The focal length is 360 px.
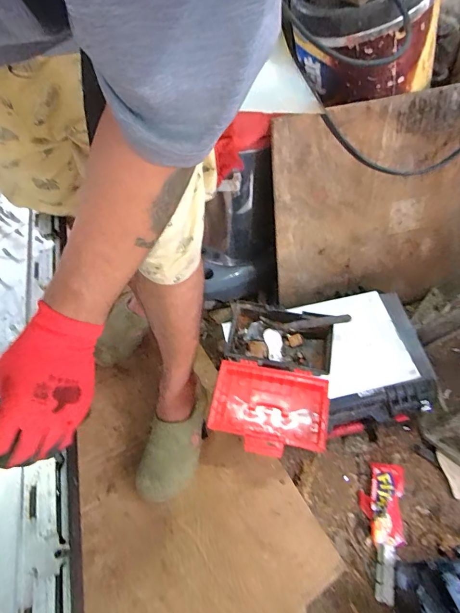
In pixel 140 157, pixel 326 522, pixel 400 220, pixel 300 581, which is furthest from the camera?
pixel 400 220

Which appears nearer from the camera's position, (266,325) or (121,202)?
(121,202)

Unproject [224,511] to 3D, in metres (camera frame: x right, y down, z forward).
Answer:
(-0.010, 0.387, 0.685)

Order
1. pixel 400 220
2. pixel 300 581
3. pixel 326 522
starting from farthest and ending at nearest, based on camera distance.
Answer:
pixel 400 220 > pixel 326 522 > pixel 300 581

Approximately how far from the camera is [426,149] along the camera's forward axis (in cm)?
72.5

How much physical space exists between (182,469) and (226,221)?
0.557m

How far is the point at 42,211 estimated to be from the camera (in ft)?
2.101

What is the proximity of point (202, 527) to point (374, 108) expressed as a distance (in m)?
0.820

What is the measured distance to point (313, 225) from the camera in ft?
2.500

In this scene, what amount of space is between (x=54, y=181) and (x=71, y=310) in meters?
0.309

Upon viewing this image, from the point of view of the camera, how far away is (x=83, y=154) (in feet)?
1.405

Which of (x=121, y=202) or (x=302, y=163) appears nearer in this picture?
(x=121, y=202)

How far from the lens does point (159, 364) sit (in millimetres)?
897

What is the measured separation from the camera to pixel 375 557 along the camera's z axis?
67.3 cm

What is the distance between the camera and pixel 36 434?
1.090 feet

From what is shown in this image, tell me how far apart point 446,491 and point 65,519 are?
720 millimetres

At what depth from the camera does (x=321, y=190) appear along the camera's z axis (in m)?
0.719

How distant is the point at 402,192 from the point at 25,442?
2.565 ft

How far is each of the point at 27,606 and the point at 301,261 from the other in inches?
27.77

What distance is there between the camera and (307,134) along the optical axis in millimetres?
649

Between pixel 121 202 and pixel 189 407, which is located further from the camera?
pixel 189 407

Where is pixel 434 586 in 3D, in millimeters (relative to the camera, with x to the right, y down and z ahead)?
(363, 497, 644)

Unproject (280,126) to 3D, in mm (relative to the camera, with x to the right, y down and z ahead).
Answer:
(88, -314, 632)
